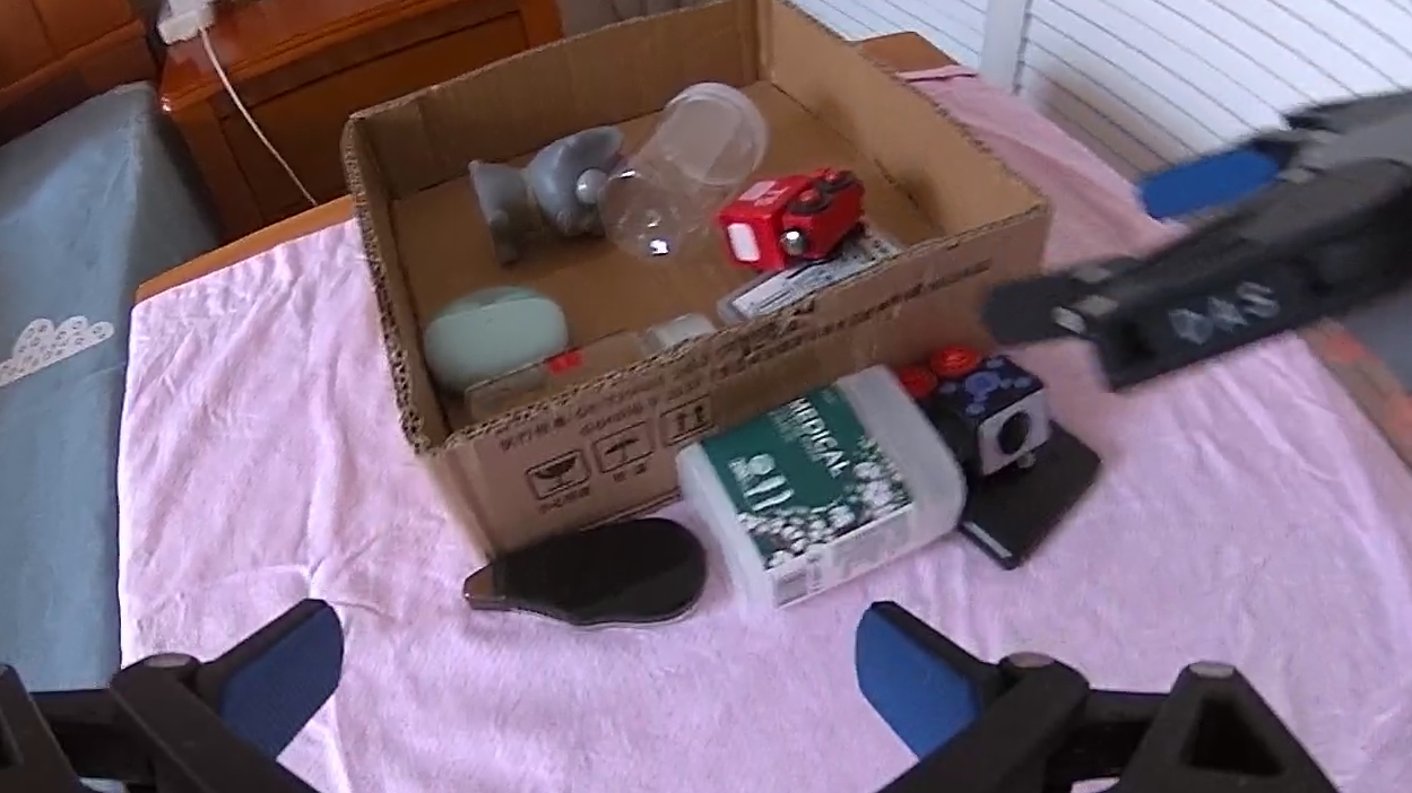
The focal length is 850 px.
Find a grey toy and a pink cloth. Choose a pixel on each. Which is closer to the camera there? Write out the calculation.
Grey toy: pixel (555, 190), depth ≈ 37.4 cm
Pink cloth: pixel (1253, 526), depth ≈ 26.8 cm
Compare the depths: 26.8 < 37.4
Closer: pink cloth
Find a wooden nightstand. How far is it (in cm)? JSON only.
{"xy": [367, 32], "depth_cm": 85.2}
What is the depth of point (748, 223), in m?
0.344
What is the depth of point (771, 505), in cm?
26.8
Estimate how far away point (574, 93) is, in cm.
45.2
